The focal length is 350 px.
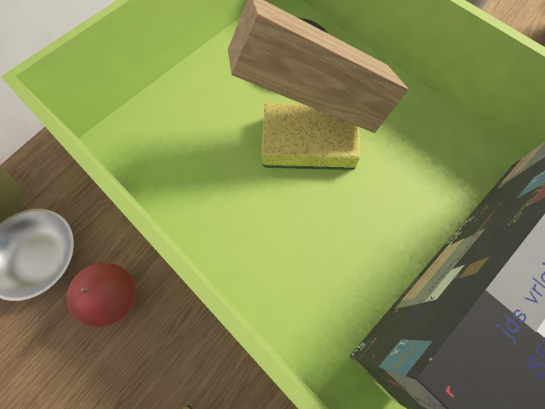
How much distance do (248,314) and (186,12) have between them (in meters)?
0.381

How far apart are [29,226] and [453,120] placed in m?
0.539

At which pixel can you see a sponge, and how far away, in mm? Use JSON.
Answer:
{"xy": [307, 139], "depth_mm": 412}

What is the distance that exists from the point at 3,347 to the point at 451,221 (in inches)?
20.19

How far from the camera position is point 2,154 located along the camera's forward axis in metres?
0.629

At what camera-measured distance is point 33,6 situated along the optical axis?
529 mm

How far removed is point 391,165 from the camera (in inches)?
17.11

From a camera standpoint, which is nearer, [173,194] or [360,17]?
[173,194]

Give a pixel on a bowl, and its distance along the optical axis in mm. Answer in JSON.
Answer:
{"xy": [33, 253], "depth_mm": 405}

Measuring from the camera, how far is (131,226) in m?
0.418

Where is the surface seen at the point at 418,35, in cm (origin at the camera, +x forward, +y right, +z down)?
(42.9, 17.9, -20.7)

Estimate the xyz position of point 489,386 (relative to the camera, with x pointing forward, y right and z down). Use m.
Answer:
(0.182, 0.113, 0.094)

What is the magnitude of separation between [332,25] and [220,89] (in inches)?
7.69

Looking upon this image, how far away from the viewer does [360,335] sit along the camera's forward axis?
367mm

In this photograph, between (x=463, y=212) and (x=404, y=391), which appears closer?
(x=404, y=391)

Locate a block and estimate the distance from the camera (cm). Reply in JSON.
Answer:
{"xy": [312, 66], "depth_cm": 32.3}

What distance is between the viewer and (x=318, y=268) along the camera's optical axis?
15.44 inches

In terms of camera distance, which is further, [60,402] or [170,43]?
[170,43]

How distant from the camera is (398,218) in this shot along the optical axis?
410 mm

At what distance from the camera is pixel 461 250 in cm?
31.0
